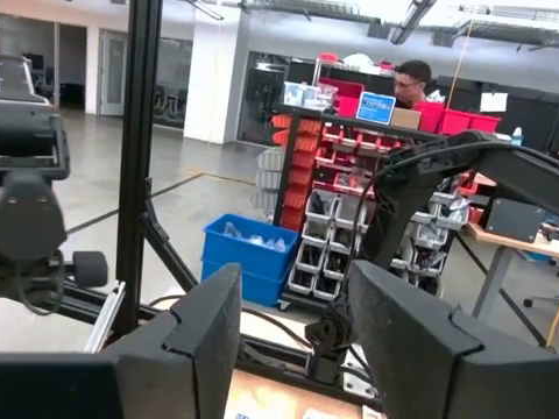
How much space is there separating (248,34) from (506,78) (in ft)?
11.525

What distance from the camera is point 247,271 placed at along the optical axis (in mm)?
2491

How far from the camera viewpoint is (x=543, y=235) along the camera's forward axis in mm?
2227

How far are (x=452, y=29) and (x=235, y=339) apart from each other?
586.3cm

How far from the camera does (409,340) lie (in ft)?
0.243

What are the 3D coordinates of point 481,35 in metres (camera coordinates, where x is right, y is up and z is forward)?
(2.518, 2.179, 4.861)

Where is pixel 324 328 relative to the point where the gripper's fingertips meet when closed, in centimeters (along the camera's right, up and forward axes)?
(6.6, -16.8, 48.6)

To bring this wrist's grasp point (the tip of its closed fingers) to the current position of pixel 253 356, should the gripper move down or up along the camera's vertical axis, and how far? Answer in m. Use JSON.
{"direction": "down", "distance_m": 0.232}

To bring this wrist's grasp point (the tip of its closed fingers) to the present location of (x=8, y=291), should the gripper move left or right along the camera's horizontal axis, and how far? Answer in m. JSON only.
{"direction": "left", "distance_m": 0.239}

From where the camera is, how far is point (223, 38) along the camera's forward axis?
18.456ft

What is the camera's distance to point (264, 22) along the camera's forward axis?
18.071 feet

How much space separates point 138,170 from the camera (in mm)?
578

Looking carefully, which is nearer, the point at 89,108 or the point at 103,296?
the point at 103,296

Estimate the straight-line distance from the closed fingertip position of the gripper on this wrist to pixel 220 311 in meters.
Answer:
0.039

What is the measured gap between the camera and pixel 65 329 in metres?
1.900

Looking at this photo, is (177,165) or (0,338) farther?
(177,165)

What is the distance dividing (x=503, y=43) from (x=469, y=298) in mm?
3407

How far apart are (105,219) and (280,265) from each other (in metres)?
1.931

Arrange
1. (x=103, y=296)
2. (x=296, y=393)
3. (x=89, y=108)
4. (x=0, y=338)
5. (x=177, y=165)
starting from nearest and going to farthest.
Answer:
(x=296, y=393), (x=103, y=296), (x=0, y=338), (x=177, y=165), (x=89, y=108)

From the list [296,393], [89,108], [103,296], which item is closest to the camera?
[296,393]

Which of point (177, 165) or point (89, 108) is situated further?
point (89, 108)

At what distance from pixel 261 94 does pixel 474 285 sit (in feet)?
12.754

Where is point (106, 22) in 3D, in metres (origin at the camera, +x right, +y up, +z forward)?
(-2.576, 2.782, 5.423)

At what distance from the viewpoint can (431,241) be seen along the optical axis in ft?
7.289

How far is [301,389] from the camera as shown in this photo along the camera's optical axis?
0.624 meters

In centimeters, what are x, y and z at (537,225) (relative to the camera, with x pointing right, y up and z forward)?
(134.8, -8.3, 205.2)

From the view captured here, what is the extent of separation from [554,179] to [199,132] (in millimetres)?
5935
